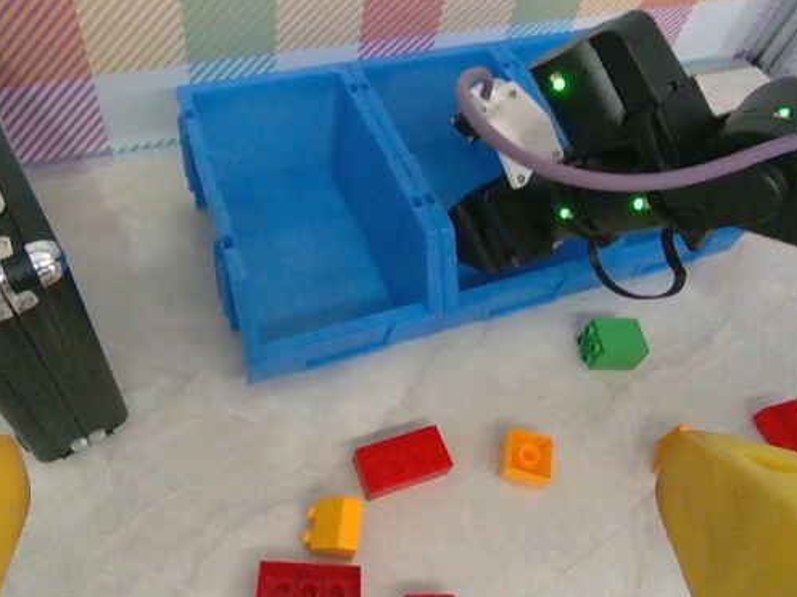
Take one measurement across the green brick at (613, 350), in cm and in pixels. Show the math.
True size: about 4.0 cm
Edges: (613, 319), (613, 369)
Size in pixels = 369 - 319 = 50 px
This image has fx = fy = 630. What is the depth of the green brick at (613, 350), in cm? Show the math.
Depth = focal length * true size / size in pixels = 630 * 4.0 / 50 = 50.4 cm
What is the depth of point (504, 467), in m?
0.45
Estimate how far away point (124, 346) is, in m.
0.50
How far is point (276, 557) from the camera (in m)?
0.41
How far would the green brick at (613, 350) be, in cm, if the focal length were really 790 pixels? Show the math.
Depth = focal length * true size / size in pixels = 790 * 4.0 / 50 = 63.2 cm
